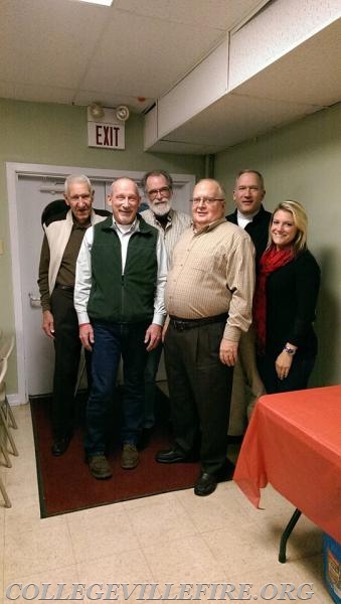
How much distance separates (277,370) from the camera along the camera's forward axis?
81.5 inches

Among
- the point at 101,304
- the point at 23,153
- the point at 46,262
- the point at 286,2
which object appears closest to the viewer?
the point at 286,2

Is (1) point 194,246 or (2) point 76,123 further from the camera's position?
(2) point 76,123

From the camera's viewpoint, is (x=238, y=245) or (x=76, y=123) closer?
(x=238, y=245)

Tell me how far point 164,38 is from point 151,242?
103 cm

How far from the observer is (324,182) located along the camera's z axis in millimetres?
2268

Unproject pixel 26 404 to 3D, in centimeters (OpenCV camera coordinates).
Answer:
(-116, 82, 324)

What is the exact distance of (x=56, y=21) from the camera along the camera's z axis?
6.25ft

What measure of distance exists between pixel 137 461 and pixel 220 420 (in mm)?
614

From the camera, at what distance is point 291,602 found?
4.88ft

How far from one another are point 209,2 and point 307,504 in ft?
6.67

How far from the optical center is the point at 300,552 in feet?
5.60

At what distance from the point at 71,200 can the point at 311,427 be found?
67.9 inches

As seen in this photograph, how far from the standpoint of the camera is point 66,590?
153 cm

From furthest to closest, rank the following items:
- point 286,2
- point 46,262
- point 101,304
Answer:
1. point 46,262
2. point 101,304
3. point 286,2

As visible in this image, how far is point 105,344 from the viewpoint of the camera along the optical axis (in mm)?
2166

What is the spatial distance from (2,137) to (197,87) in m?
1.48

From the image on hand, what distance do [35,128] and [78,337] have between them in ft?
5.45

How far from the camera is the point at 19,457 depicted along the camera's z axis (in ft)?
8.04

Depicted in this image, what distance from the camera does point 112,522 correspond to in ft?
6.21

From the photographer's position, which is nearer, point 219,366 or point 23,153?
point 219,366

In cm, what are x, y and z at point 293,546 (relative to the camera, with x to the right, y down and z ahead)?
(53, 106, 175)

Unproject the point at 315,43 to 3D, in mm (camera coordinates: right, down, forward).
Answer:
(565, -1007, 1565)
